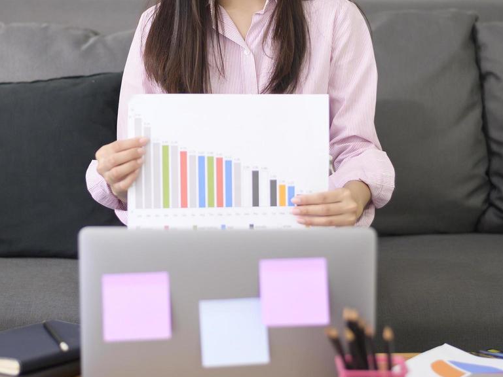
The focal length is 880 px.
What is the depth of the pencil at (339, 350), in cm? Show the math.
Opposite edges: (330, 327), (346, 368)
Real size across the line of sight ≈ 3.9 cm
Size in pixels = √((346 - 330)² + (368 - 327)²) = 44 px
Distance = focal length · real size / size in pixels = 880 · 3.9 / 44 = 78.0 cm
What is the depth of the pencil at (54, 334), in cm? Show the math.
Opposite edges: (47, 321), (65, 351)
Real size across the line of sight ≈ 4.3 cm
Size in pixels = √((65 - 47)² + (351 - 321)²) = 35 px
Distance = focal length · real size / size in pixels = 880 · 4.3 / 35 = 108.1 cm
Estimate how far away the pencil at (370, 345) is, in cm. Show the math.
Opposite edges: (368, 327), (373, 370)
Real size across the line of sight ≈ 3.7 cm
Size in pixels = √((373 - 368)² + (370 - 327)²) = 43 px
Distance = focal length · real size / size in pixels = 880 · 3.7 / 43 = 75.7 cm
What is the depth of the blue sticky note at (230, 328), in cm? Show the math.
Opposite edges: (199, 332), (268, 332)
Real size across the line of sight ≈ 6.3 cm
Size in pixels = 268 - 199 = 69 px
Distance = focal length · real size / size in pixels = 880 · 6.3 / 69 = 80.3 cm
